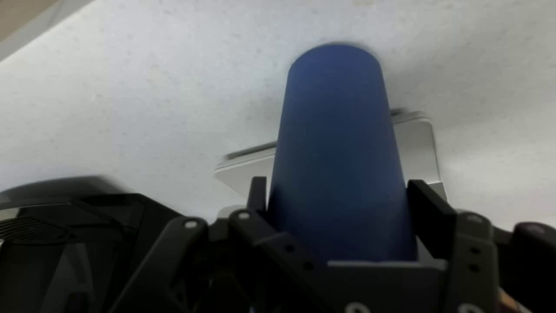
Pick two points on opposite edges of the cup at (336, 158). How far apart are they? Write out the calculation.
Actual span ~ 6.2 cm
Edge pixels: (273, 171), (397, 147)
Span in the image = sqrt((397 - 273)**2 + (171 - 147)**2) = 126 px
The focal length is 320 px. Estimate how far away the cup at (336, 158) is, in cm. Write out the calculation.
Distance = focal length * actual span / span in the image = 320 * 6.2 / 126 = 15.7 cm
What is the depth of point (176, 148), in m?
0.287
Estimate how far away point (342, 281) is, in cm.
7.9
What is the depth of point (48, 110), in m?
0.249
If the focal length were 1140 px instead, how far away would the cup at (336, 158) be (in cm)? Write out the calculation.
Distance = focal length * actual span / span in the image = 1140 * 6.2 / 126 = 56.1 cm
